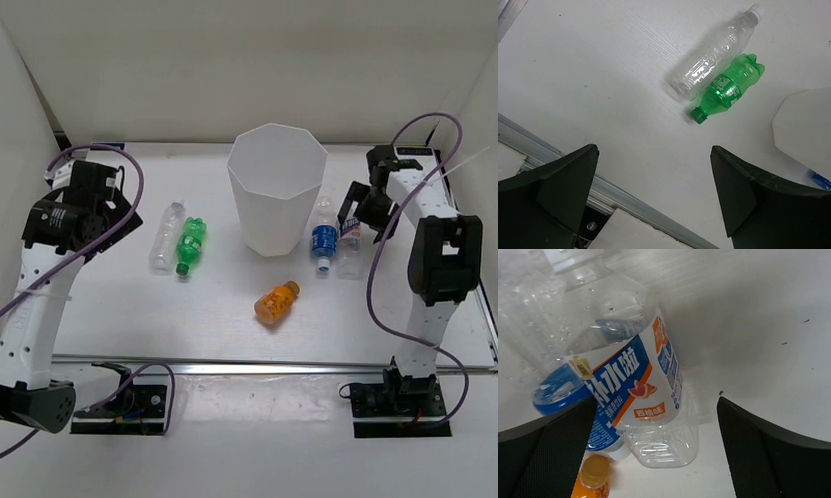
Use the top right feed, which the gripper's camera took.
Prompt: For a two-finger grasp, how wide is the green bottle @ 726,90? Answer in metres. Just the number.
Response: 0.057

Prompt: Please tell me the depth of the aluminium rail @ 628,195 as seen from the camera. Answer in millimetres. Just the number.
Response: 443

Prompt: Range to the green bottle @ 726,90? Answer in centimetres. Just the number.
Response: 36.5

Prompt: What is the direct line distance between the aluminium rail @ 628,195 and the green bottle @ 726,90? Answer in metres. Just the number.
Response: 0.295

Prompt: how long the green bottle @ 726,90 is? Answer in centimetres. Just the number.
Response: 15.7

